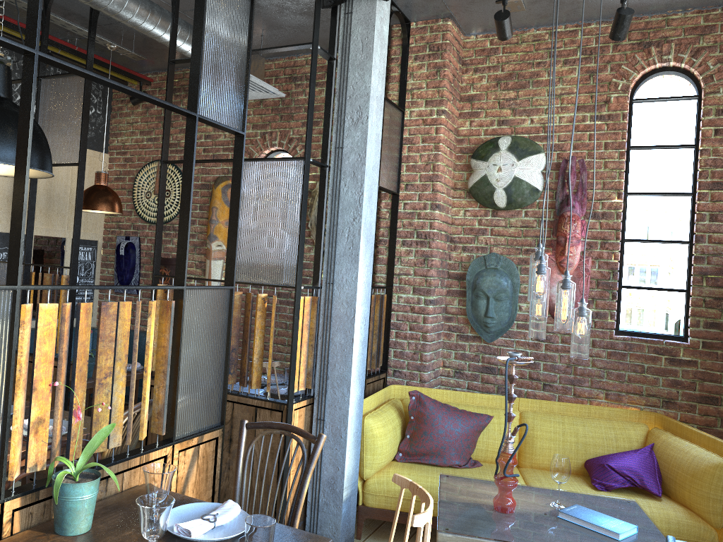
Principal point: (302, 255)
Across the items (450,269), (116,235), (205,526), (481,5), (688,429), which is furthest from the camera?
(116,235)

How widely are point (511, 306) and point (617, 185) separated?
1.04 meters

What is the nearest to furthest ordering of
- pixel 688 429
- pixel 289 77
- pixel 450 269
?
pixel 688 429 → pixel 450 269 → pixel 289 77

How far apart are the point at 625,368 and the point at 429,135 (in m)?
2.00

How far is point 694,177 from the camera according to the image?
396 centimetres

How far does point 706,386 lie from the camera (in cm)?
380

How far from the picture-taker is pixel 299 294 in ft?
10.4

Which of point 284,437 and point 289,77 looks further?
point 289,77

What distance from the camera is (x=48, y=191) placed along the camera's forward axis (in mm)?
5670

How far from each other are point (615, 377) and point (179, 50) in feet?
11.8

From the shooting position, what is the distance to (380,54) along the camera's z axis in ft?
11.2

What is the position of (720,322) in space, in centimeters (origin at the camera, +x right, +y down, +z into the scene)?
(254, 41, 378)

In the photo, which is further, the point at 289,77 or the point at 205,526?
the point at 289,77

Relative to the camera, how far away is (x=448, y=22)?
432 cm

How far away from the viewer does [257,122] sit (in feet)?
17.9

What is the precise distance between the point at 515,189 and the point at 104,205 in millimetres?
3040

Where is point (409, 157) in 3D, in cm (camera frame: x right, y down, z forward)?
(76, -69, 439)

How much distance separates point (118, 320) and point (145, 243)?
13.1ft

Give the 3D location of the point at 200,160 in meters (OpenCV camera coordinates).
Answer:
(-0.57, -0.53, 3.49)

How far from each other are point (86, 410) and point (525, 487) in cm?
306

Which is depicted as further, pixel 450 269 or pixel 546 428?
pixel 450 269

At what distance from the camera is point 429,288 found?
4288mm

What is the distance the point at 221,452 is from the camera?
2.66 meters
